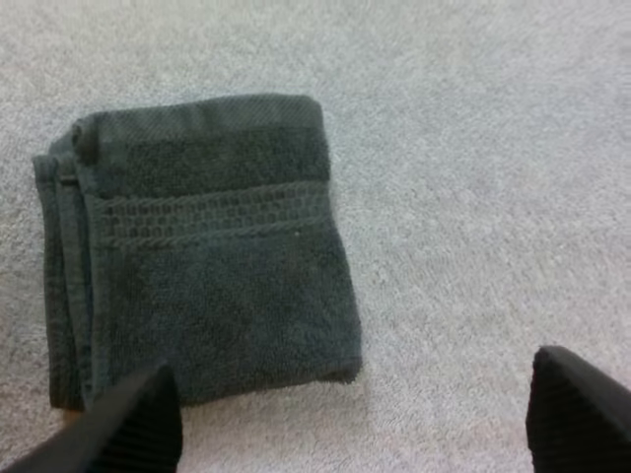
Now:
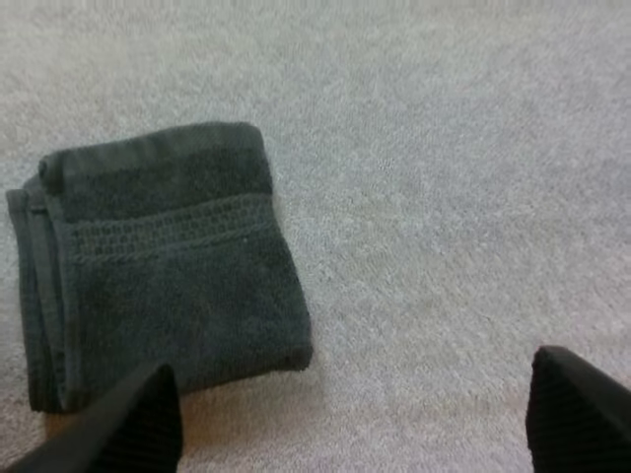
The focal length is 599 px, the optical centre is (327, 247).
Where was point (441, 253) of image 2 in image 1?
[509, 263]
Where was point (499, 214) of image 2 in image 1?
[578, 224]
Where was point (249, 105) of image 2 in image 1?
[309, 73]
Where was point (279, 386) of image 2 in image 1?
[320, 396]
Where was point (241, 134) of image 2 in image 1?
[300, 110]
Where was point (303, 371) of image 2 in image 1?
[348, 383]
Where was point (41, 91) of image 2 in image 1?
[75, 34]
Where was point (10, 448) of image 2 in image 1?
[25, 441]
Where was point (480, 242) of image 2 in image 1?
[554, 255]
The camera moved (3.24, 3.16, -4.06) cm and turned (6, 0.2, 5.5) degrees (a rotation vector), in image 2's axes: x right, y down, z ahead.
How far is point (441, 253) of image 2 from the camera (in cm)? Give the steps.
Match in image 1: (509, 263)
Lens distortion: small
Without the rotation = (509, 263) rotated by (-6, -0.2, -5.5) degrees = (512, 308)
Shift in x = 512 - 441 = 71 px
Pixels from centre = 512 - 327 = 185 px
Depth = (focal length × move right - pixels from centre × move ahead) / shift = (599 × 3.24 - 185 × (-4.06)) / 71 = (1940.76 - (-751.1)) / 71 = 2691.86 / 71 = 37.9 cm
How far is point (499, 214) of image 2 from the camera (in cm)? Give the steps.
Match in image 1: (578, 224)
Lens distortion: small
Without the rotation = (578, 224) rotated by (-6, -0.2, -5.5) degrees = (575, 263)
Shift in x = 575 - 499 = 76 px
Pixels from centre = 575 - 327 = 248 px
Depth = (focal length × move right - pixels from centre × move ahead) / shift = (599 × 3.24 - 248 × (-4.06)) / 76 = (1940.76 - (-1006.88)) / 76 = 2947.64 / 76 = 38.8 cm
